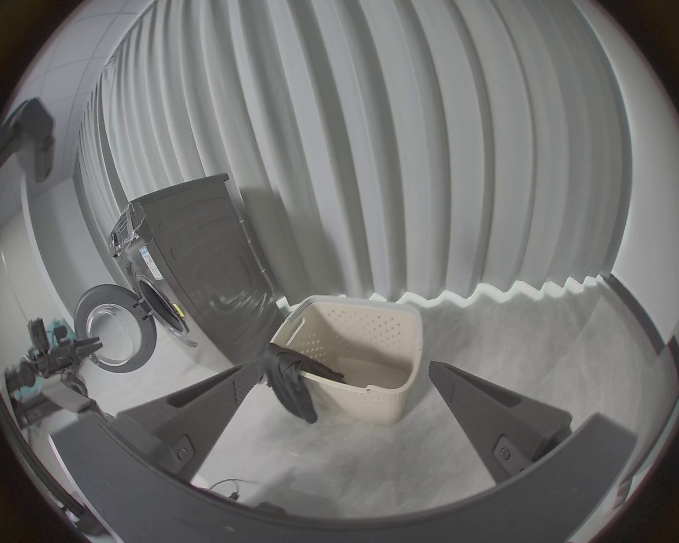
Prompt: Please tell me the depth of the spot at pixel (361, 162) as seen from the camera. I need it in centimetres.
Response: 66.7

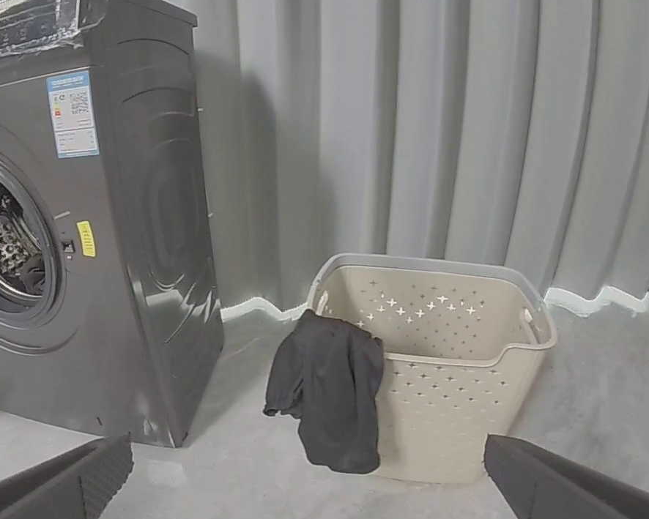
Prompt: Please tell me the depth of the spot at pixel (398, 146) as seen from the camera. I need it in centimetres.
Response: 102.8

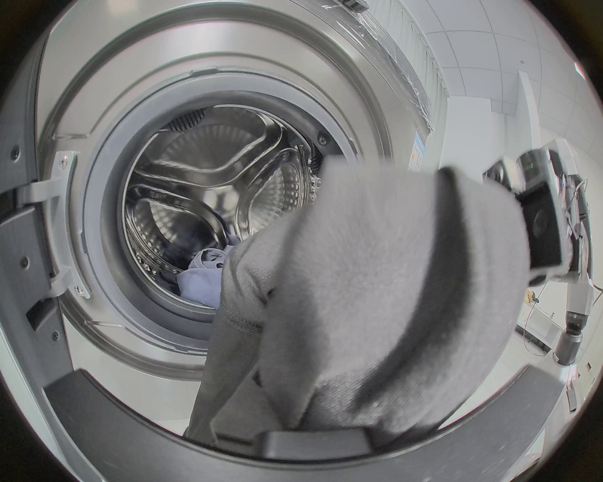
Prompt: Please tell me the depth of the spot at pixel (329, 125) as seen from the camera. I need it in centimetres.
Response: 14.5

